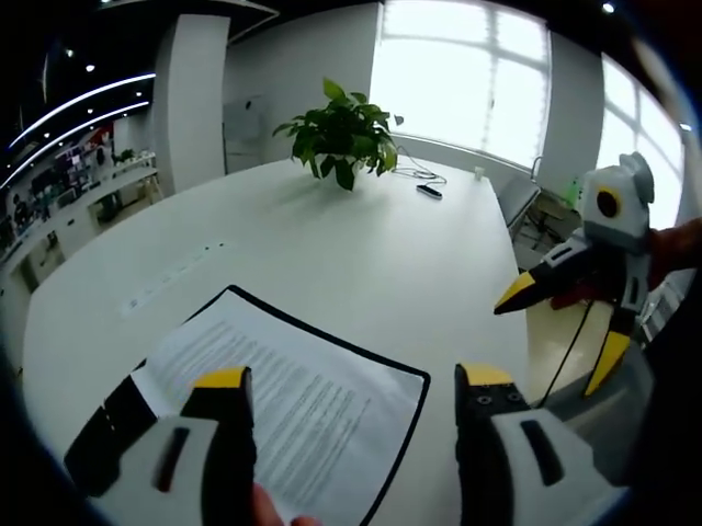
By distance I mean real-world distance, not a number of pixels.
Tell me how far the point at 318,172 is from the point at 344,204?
13.5 cm

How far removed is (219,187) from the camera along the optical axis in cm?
76.6

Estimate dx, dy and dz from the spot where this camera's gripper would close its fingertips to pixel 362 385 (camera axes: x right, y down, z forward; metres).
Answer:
(0.006, 0.067, 0.098)

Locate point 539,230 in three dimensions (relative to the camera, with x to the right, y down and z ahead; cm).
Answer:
(173.3, -30.1, 163.3)

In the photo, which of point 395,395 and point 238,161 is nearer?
point 395,395

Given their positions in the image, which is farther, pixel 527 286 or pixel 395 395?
pixel 395 395

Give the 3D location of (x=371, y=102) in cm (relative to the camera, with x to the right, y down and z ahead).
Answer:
(18.1, -164.9, 195.8)

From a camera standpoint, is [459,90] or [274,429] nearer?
[274,429]

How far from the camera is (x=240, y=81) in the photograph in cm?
220.5

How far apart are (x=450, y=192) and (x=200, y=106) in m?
2.71

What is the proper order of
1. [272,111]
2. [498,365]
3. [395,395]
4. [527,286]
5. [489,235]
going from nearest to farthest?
[527,286] → [395,395] → [498,365] → [489,235] → [272,111]

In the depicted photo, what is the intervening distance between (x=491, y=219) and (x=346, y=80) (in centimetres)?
220.9

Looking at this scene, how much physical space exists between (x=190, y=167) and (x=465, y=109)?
2979 mm

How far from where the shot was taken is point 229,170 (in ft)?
10.05

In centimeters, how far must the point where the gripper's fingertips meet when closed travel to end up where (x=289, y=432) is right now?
12.9

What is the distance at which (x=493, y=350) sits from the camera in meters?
0.27

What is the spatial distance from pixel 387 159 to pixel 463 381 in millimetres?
763

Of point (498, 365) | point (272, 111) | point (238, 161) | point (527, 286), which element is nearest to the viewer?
point (527, 286)

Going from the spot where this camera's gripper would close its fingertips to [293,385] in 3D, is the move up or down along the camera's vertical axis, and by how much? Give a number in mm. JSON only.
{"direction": "down", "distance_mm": 69}

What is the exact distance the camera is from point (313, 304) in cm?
32.5

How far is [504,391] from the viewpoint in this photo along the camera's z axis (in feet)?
0.22

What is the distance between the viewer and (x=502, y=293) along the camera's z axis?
37.2 cm

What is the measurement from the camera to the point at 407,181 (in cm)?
96.1

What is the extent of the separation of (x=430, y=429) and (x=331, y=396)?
110mm

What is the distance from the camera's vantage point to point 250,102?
230.2 cm

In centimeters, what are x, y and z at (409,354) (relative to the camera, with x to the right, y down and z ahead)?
(6.9, 11.4, 26.5)

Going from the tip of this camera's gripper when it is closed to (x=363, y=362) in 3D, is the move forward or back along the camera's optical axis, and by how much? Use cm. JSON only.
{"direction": "forward", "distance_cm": 12.3}
